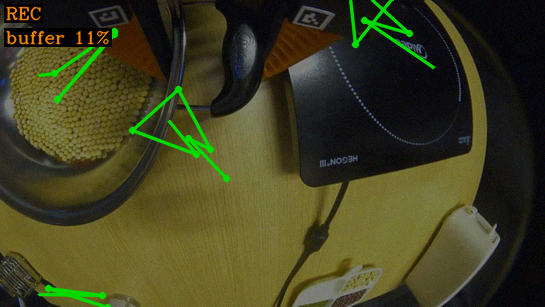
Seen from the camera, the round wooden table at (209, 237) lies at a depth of 8.7 inches.
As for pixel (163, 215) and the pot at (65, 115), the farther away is pixel (163, 215).
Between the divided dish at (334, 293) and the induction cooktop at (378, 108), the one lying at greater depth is the divided dish.
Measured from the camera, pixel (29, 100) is 4.3 inches away.
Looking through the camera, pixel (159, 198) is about 7.6 inches away.
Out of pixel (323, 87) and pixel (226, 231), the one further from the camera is pixel (226, 231).
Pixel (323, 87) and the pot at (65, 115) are 8.7 inches apart.
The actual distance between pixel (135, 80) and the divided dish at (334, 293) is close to 17.4 inches.
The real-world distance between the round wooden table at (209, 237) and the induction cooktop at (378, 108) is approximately 8.8 inches.
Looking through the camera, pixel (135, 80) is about 5.6 inches away.
